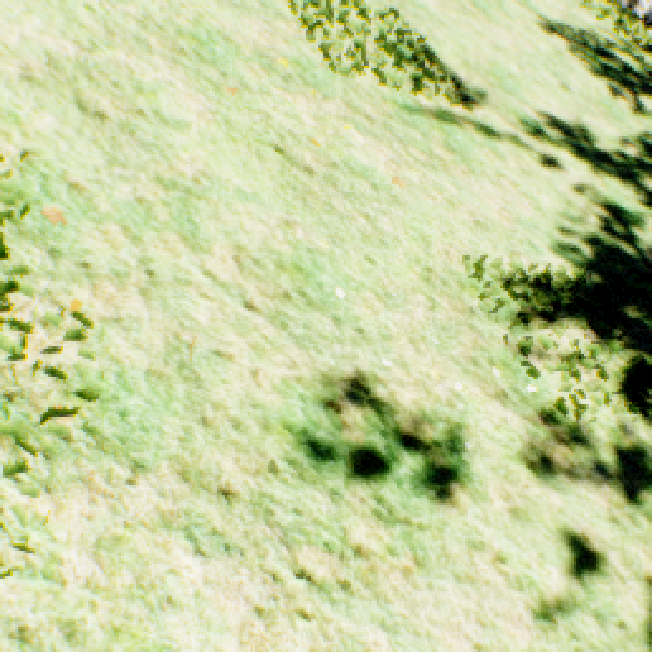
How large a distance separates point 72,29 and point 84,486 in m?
3.49

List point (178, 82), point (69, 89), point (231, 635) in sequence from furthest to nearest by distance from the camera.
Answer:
1. point (178, 82)
2. point (69, 89)
3. point (231, 635)

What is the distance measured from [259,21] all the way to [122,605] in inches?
208

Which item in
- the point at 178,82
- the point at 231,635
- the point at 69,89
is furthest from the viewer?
the point at 178,82

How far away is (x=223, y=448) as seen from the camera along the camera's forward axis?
3632mm

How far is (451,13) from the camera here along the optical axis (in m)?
9.40

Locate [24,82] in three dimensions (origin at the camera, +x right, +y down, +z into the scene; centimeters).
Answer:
(-171, -137, 487)

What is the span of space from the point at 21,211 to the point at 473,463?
8.57 ft

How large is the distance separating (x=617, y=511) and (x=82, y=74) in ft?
13.7

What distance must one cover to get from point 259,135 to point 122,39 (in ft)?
3.65

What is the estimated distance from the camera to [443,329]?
5027 millimetres

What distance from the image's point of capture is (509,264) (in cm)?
596

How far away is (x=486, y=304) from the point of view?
17.8ft

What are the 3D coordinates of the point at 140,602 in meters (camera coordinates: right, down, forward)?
(-0.67, 1.03, 2.97)

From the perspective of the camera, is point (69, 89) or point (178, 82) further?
point (178, 82)

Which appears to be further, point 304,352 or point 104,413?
point 304,352

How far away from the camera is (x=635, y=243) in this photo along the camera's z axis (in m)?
7.34

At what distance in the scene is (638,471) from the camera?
4904 millimetres

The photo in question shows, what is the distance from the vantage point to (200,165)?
509 cm

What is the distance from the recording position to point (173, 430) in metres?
3.58

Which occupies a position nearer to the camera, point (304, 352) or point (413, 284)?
point (304, 352)

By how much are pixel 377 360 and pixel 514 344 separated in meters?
1.20

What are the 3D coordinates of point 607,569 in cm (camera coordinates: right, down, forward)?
(152, 132, 416)
